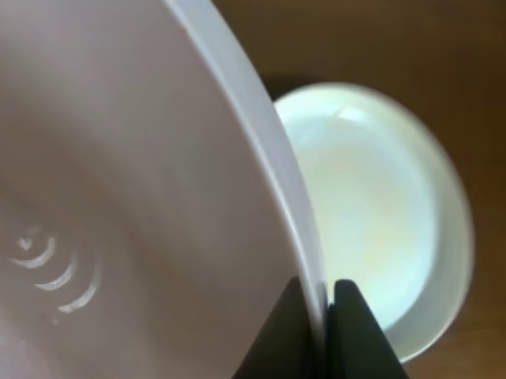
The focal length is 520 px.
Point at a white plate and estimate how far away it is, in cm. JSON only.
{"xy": [376, 166], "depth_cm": 38.6}
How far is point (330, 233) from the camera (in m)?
0.345
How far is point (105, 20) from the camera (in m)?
0.111
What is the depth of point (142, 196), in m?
0.132
